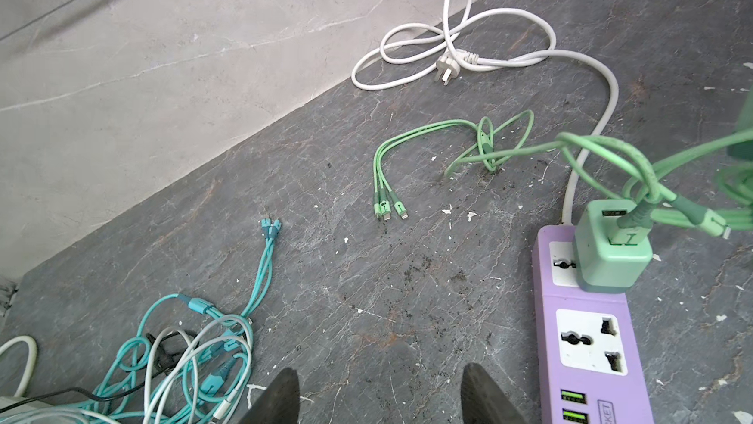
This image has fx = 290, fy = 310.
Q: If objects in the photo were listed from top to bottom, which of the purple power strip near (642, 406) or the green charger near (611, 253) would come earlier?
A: the green charger
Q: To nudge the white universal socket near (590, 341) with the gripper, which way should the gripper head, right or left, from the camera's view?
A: right
